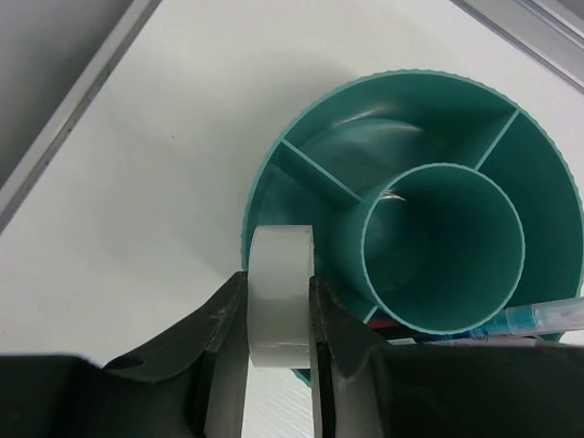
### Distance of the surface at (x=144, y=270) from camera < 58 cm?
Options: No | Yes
Yes

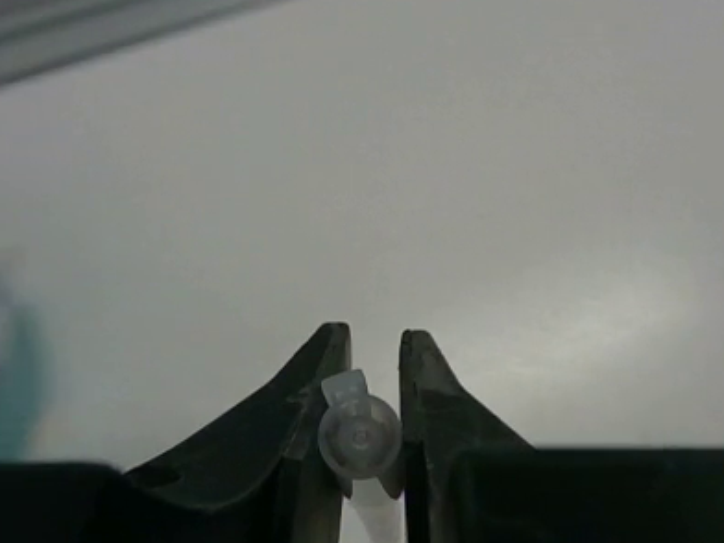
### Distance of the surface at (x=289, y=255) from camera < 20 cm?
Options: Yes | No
No

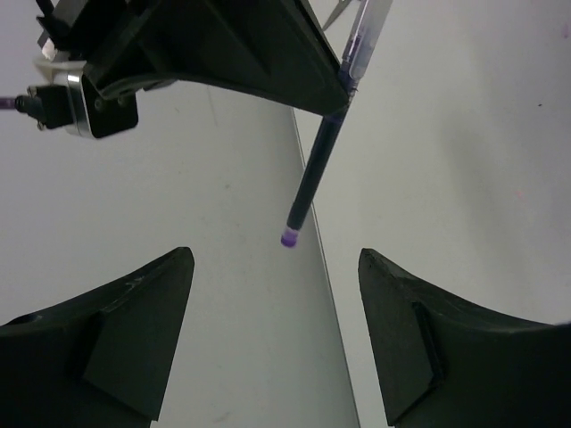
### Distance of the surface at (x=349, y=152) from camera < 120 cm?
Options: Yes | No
Yes

